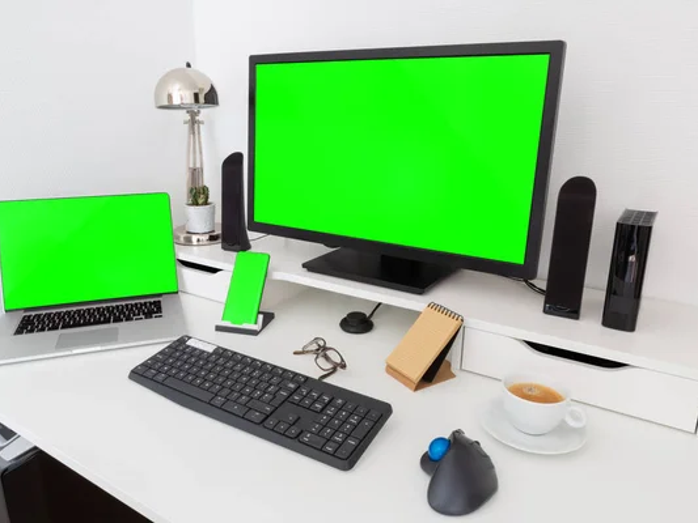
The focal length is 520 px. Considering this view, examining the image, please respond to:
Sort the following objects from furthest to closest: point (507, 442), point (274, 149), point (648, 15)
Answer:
point (274, 149) → point (648, 15) → point (507, 442)

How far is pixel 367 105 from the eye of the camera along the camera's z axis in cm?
97

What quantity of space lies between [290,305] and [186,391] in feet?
1.32

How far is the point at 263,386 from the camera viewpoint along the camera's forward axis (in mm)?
788

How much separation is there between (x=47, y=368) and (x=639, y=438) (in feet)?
3.01

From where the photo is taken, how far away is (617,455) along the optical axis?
685mm

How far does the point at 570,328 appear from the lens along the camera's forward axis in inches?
32.3

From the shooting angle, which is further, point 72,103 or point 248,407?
point 72,103

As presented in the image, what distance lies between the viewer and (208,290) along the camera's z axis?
3.80 feet

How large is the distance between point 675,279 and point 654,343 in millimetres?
255

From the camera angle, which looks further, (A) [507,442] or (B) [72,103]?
(B) [72,103]

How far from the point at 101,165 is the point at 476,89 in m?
0.95

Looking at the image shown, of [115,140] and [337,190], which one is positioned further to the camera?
[115,140]

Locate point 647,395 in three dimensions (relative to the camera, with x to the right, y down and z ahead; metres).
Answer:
(0.42, 0.19, 0.74)

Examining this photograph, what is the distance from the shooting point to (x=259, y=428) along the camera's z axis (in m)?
0.71

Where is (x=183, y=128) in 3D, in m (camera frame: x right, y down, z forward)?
(-0.47, -0.38, 1.49)

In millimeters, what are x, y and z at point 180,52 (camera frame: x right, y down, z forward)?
(-471, -582, 1452)

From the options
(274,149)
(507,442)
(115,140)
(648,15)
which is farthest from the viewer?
(115,140)

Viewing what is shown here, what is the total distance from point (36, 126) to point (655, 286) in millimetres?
1338

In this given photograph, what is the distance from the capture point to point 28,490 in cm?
90

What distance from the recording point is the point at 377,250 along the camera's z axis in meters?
1.00

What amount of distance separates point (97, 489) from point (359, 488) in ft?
2.25

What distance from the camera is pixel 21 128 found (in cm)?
115
